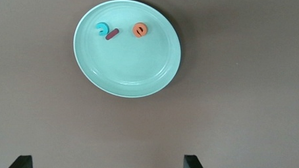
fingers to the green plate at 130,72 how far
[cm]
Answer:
34.6 cm.
